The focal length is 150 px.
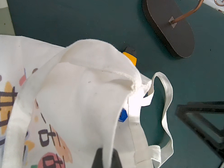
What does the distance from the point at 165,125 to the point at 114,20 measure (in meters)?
0.270

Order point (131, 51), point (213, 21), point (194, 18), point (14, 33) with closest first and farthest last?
point (14, 33)
point (131, 51)
point (194, 18)
point (213, 21)

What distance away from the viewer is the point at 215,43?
1.853 feet

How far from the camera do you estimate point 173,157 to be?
0.403 meters

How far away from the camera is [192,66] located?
1.568ft

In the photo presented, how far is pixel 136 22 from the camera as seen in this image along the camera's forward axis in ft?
1.236

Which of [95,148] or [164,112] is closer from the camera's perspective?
[95,148]

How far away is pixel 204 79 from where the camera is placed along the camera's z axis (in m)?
0.507

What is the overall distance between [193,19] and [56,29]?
1.485 ft

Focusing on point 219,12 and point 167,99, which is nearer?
point 167,99

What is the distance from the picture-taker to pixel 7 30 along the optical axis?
232mm

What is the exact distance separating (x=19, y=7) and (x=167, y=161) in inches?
17.46

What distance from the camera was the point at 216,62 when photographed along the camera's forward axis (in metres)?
0.555

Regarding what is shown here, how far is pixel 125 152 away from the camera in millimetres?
302

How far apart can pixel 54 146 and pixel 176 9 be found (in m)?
0.449

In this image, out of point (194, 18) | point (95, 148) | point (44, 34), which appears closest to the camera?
point (95, 148)

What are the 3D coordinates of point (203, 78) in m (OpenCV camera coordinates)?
(0.296, -0.020, 0.504)

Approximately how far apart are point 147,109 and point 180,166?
0.172 meters

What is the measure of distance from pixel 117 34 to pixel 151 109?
7.37 inches

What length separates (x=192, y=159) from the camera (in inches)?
17.31

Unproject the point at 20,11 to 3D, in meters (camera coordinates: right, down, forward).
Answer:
(-0.157, -0.116, 0.247)

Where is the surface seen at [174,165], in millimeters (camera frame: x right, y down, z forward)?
(156, 189, 402)

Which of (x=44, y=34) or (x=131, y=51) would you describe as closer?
(x=44, y=34)
